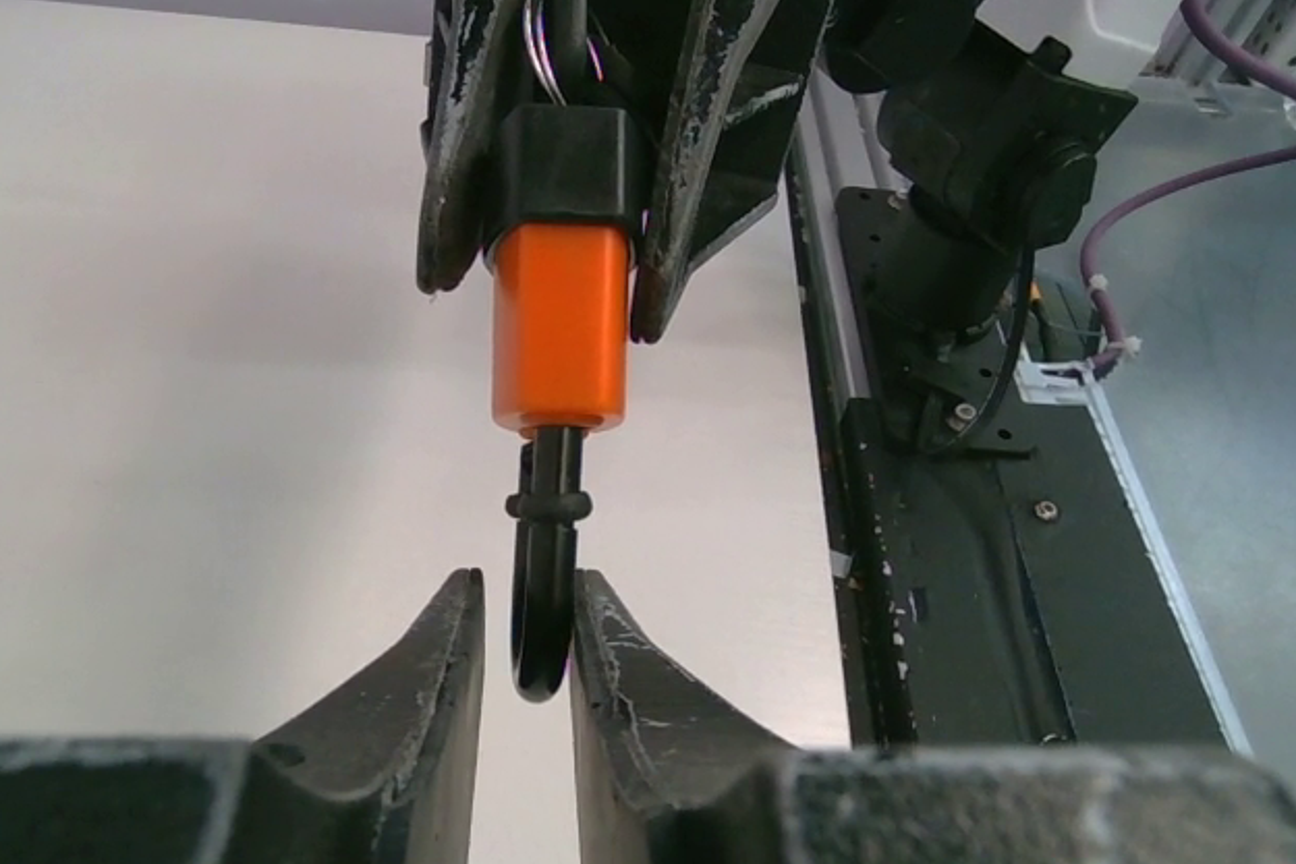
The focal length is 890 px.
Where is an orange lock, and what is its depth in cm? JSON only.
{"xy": [560, 322], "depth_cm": 12.1}
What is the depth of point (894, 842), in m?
0.033
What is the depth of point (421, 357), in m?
0.440
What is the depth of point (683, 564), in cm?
37.3
